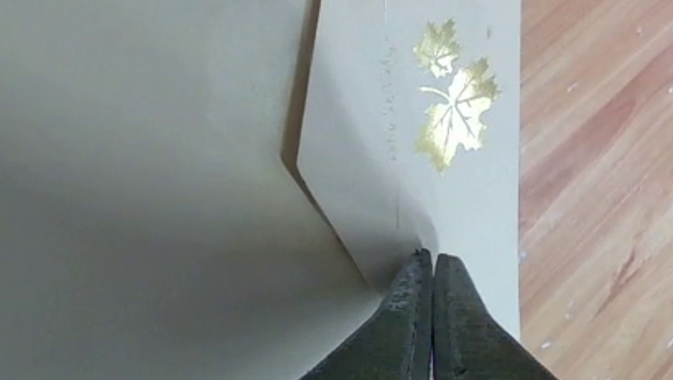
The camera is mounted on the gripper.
<question>Is point (x=323, y=222) farther from the camera than point (x=627, y=171), or is it the other way around? Reply in plain English.</question>
<answer>Of the two, point (x=323, y=222) and point (x=627, y=171), the farther is point (x=627, y=171).</answer>
<question>Compute the norm of the vector from point (x=323, y=222) to point (x=392, y=362). Reply in plain English.</question>
<answer>Between point (x=323, y=222) and point (x=392, y=362), the distance is 4.8cm.</answer>
<question>What is the distance between the camera and point (x=170, y=12)? Reply in plain English.</question>
<answer>From where the picture was taken, point (x=170, y=12) is about 10.1cm away.</answer>
